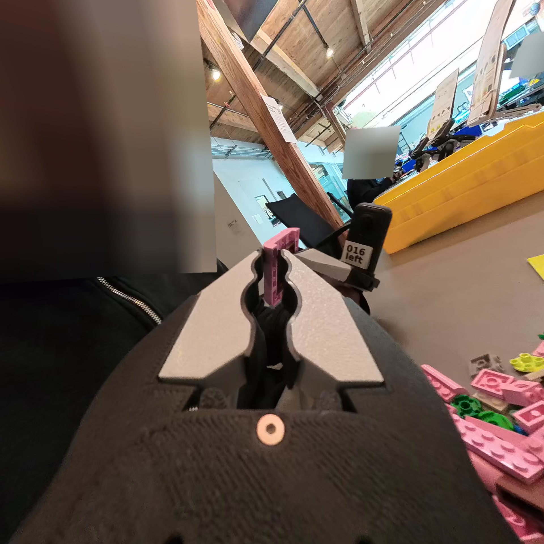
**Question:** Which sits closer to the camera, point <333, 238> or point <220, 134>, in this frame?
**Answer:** point <333, 238>

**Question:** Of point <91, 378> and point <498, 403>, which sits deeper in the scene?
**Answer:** point <91, 378>

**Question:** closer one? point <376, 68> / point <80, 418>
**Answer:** point <80, 418>

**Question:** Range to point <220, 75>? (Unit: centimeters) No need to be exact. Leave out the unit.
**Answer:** 334

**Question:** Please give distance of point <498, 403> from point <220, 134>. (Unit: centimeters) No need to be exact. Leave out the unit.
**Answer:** 561

